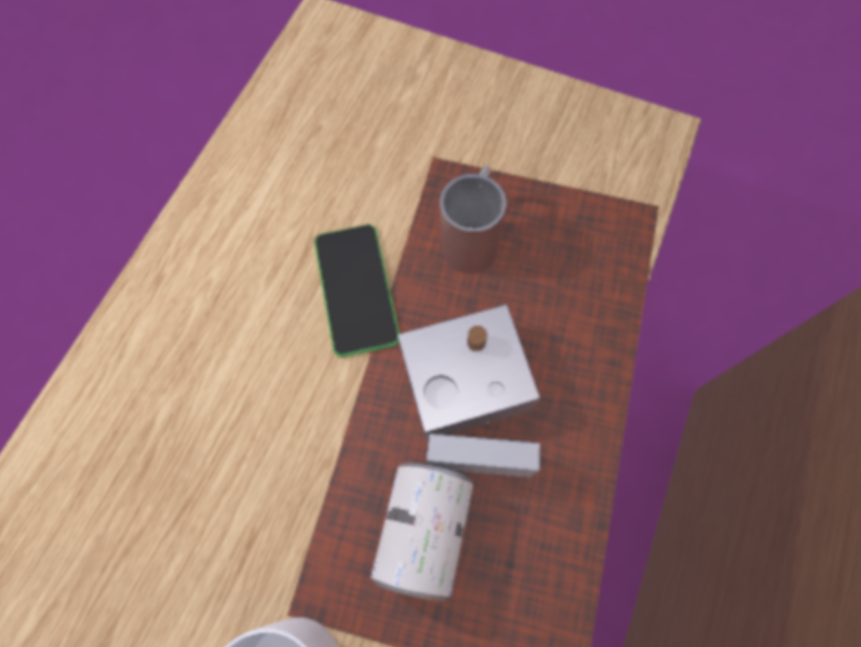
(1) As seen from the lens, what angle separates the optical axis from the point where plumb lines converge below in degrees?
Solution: 20 degrees
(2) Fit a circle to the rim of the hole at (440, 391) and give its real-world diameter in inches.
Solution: 1.4 inches
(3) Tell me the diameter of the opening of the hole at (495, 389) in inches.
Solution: 0.7 inches
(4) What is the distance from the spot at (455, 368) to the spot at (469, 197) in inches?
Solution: 7.7 inches
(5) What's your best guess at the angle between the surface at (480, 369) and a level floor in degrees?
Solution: 0 degrees
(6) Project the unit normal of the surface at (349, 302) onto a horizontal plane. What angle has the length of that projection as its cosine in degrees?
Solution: 90 degrees
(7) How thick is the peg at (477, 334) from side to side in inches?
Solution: 0.8 inches
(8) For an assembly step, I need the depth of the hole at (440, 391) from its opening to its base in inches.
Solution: 0.5 inches
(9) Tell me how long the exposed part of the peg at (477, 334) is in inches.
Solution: 1.0 inches
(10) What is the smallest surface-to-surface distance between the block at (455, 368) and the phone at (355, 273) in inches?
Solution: 0.4 inches
